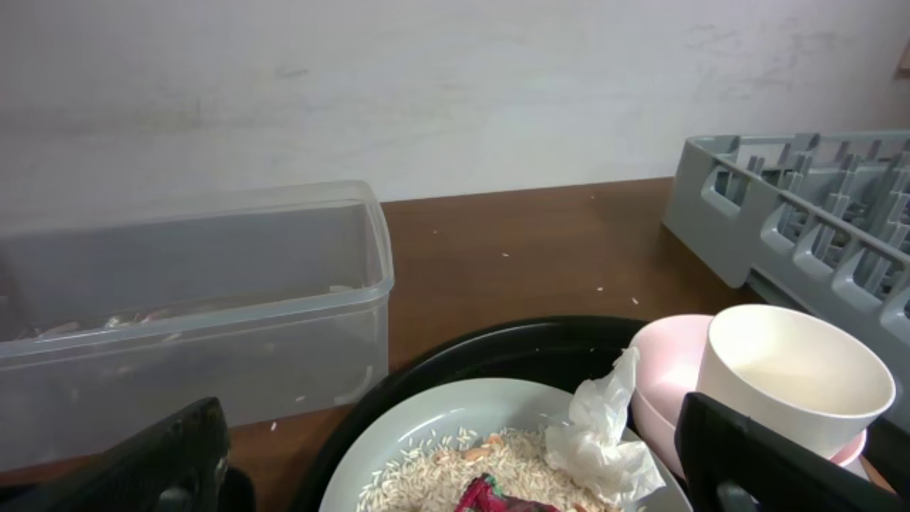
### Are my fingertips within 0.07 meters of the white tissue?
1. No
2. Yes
1

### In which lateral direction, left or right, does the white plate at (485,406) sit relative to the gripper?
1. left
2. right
2

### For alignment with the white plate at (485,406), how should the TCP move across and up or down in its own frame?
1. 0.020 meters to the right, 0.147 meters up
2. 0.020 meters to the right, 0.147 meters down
2

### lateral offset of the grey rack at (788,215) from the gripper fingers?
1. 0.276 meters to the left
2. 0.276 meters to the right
2

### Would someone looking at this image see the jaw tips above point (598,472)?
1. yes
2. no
1

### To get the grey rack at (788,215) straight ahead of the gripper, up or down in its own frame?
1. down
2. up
1

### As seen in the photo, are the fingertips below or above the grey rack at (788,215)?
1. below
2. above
1

